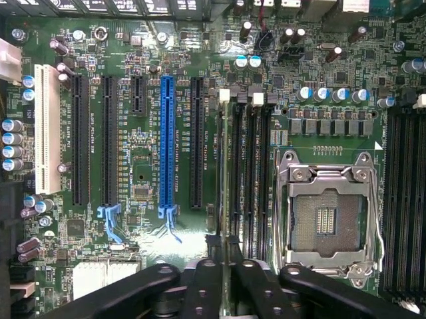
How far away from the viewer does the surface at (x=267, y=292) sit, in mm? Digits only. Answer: 85
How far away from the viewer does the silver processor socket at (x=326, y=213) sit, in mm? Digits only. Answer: 191
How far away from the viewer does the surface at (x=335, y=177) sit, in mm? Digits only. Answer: 186
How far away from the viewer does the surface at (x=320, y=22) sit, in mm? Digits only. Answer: 187
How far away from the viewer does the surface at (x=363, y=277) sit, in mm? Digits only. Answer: 191
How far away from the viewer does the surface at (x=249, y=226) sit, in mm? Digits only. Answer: 191
